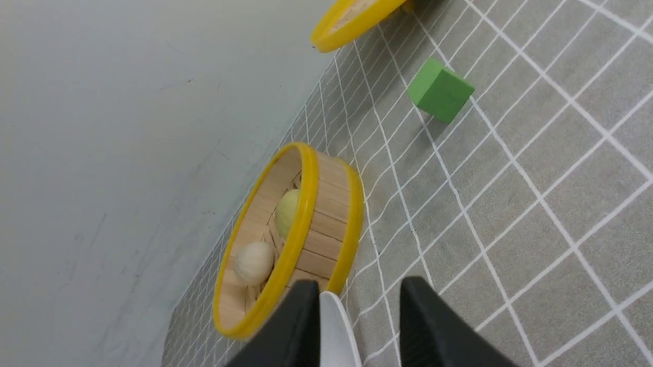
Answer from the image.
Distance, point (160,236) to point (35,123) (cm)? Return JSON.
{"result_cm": 31.8}

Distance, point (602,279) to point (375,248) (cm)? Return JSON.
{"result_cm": 21.7}

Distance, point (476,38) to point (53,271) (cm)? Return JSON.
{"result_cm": 101.5}

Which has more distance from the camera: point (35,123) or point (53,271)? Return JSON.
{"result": "point (53,271)"}

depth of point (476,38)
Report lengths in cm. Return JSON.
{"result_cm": 41.4}

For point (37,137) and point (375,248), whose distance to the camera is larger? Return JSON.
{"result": "point (37,137)"}

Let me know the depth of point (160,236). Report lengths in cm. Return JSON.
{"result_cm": 102.1}

